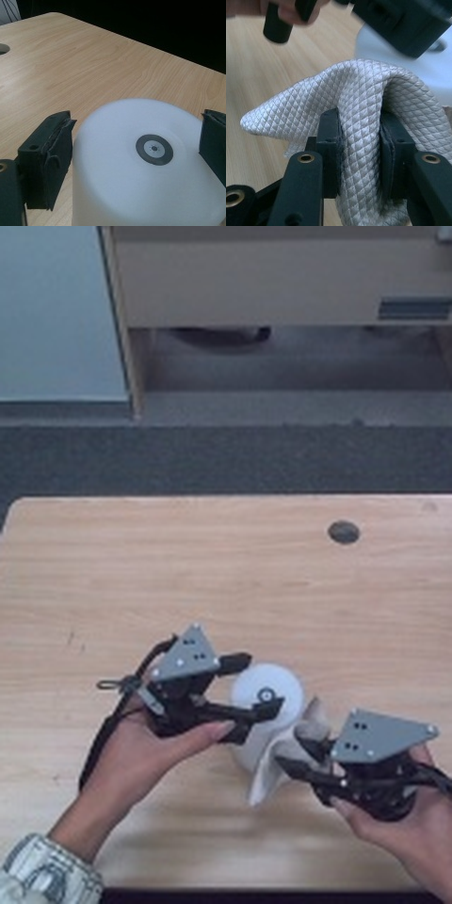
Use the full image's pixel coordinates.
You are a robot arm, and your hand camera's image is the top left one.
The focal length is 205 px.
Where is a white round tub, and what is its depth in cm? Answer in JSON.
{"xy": [146, 159], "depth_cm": 8.4}
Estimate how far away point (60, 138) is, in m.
0.079
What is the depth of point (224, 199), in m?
0.078
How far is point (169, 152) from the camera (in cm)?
8.8
